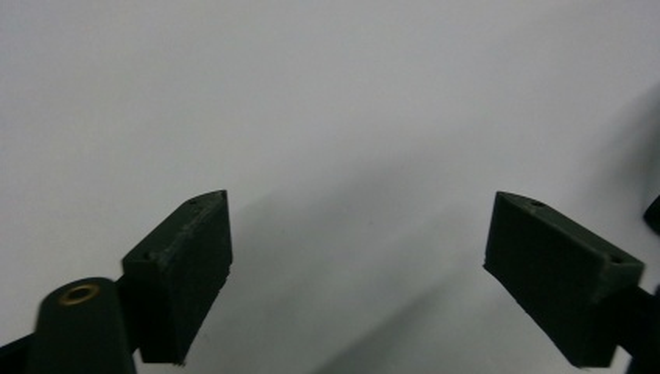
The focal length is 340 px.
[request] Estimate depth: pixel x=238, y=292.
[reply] roughly 5.1 inches
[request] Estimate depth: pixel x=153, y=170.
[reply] roughly 6.0 inches
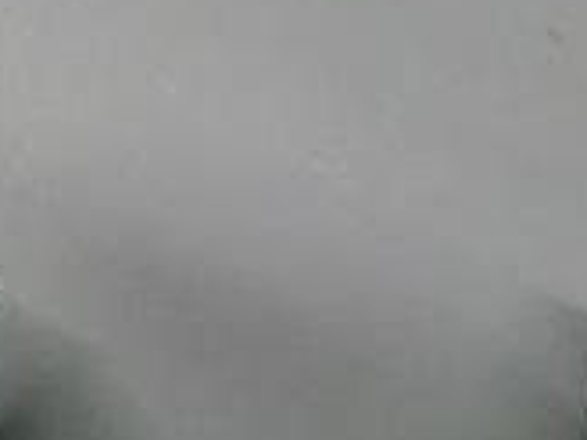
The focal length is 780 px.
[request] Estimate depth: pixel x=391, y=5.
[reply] roughly 5.7 inches
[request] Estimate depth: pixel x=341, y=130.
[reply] roughly 5.1 inches
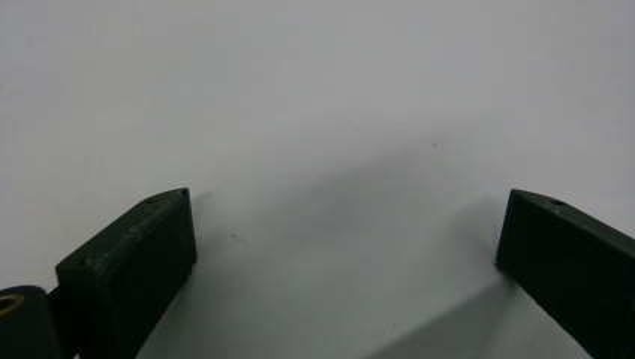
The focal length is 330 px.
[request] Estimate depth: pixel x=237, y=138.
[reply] roughly 4.8 inches
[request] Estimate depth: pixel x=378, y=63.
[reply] roughly 5.4 inches
